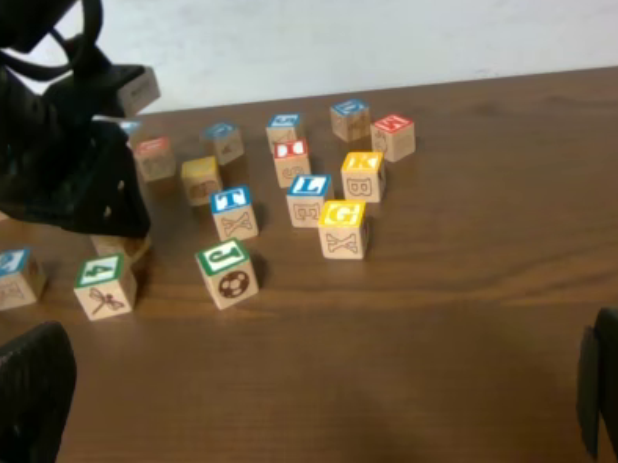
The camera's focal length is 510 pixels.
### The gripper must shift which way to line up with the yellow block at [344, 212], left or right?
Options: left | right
right

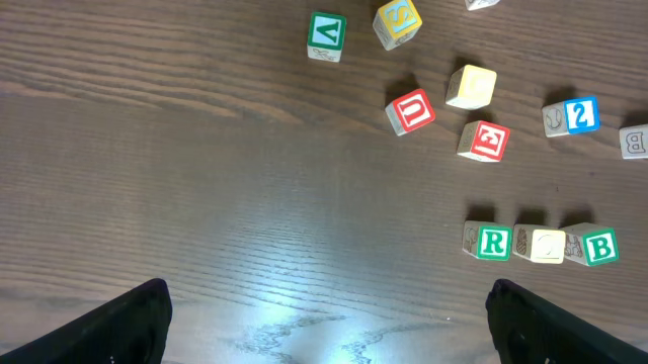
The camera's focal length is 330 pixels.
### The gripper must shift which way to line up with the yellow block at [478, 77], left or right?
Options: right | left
right

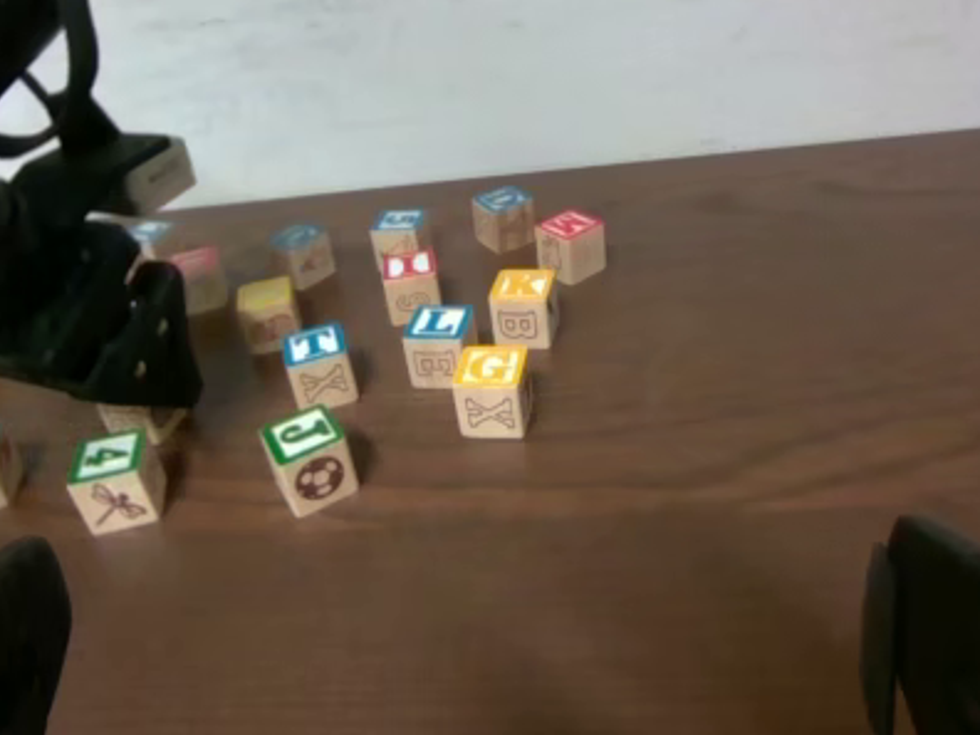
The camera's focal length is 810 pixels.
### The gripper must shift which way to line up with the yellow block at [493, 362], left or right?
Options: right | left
right

